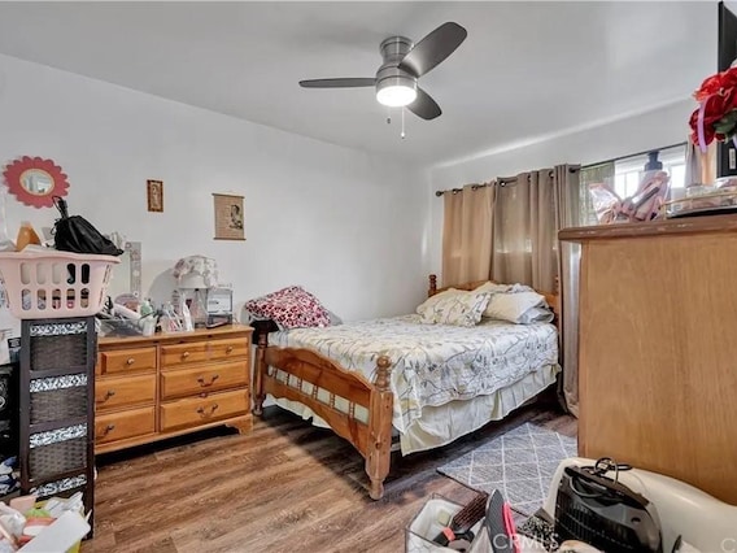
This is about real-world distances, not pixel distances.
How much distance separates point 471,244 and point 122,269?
3.34 metres

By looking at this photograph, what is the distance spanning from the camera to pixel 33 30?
7.07ft

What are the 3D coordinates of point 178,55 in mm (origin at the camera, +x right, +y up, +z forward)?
(-1171, 1363, 2381)

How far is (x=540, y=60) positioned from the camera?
238cm

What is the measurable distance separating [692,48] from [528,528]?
2828 millimetres

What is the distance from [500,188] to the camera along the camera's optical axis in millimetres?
4100

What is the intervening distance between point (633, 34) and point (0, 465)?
3.93m

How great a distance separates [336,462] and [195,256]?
188cm

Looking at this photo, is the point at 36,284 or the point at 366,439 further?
the point at 366,439

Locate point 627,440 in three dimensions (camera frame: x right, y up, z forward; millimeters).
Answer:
(562, -356, 833)

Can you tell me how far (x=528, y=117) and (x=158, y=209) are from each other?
310 centimetres

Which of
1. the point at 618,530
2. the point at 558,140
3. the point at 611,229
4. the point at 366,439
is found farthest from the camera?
the point at 558,140

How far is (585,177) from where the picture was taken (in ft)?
11.5

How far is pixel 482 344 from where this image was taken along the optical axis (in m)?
2.65

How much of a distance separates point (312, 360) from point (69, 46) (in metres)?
2.43

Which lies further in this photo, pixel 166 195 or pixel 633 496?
pixel 166 195

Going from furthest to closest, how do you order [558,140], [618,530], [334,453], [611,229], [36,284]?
[558,140] → [334,453] → [36,284] → [611,229] → [618,530]

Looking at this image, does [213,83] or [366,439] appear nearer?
[366,439]

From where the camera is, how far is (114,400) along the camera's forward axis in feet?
7.97

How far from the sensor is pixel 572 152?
361cm

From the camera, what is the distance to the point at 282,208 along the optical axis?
11.9ft

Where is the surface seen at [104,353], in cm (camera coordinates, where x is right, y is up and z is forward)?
(-164, -48, 240)

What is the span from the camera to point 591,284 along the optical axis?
89 centimetres
